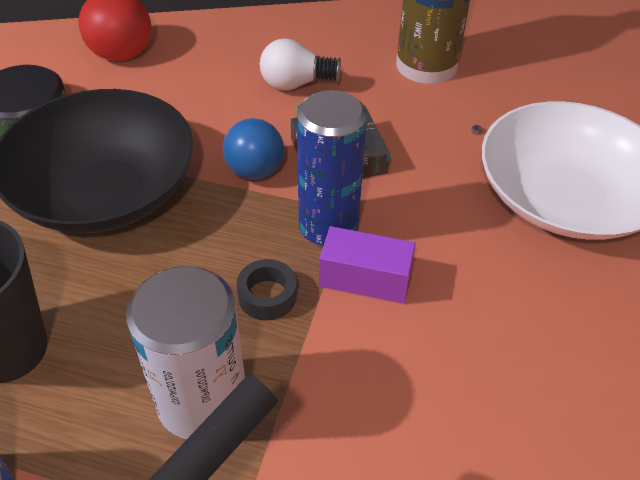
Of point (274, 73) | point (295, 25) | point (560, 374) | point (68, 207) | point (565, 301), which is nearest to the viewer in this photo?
point (560, 374)

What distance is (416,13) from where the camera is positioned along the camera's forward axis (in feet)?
2.40

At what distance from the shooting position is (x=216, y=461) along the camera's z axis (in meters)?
0.37

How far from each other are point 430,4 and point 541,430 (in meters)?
0.42

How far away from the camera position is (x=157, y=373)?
1.457ft

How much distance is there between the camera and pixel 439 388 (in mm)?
542

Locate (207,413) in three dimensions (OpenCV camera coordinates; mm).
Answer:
(-75, 115, 481)

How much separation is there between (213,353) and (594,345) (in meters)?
0.31

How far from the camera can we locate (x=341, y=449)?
0.51 m

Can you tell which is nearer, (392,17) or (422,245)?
(422,245)

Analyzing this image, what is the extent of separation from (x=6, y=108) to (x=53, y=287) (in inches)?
8.17

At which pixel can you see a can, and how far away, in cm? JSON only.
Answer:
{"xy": [186, 344], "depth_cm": 42.2}

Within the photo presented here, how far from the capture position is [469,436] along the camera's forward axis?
20.34 inches

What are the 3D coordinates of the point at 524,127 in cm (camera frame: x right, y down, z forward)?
(19.8, -10.9, 70.2)

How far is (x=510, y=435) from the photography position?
0.52 m

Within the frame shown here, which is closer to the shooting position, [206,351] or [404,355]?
[206,351]

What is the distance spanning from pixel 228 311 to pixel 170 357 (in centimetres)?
4.3

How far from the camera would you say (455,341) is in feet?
1.87
